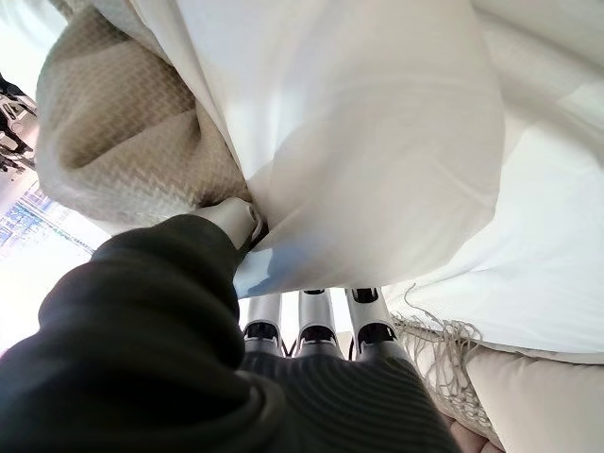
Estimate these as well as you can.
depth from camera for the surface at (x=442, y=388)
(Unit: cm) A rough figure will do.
The surface at (x=442, y=388) sits about 91 cm away.
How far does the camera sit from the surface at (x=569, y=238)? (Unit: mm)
About 308 mm from the camera.
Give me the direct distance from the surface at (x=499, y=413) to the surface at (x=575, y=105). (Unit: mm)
Somewhere around 769 mm.
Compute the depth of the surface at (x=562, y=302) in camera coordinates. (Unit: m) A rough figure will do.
0.40 m, roughly.
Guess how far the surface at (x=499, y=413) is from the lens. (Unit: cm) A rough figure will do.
About 71 cm from the camera.
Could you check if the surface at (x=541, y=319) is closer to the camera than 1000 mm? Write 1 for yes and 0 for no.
1
